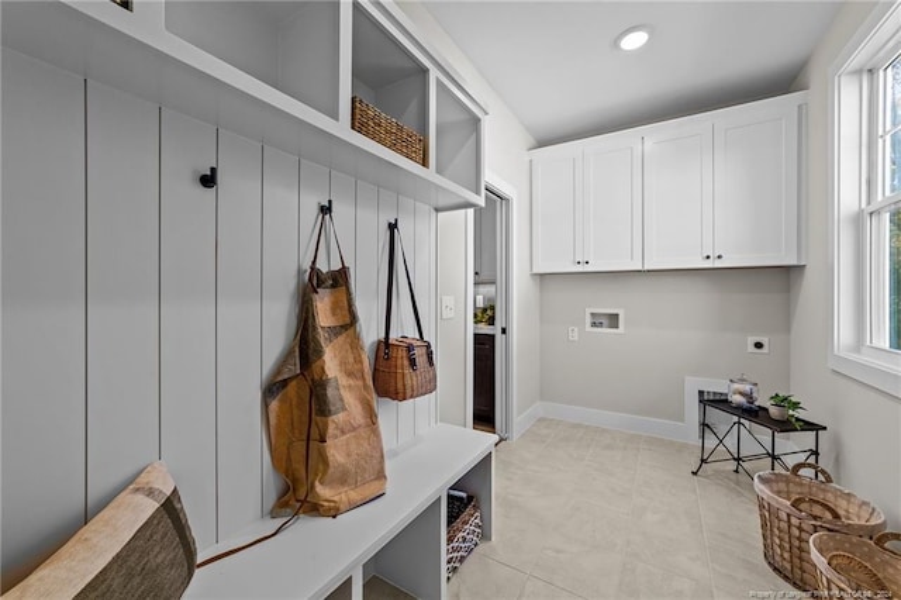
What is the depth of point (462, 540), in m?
1.583
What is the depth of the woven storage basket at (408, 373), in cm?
135.4
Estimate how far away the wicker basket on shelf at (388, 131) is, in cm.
113.9
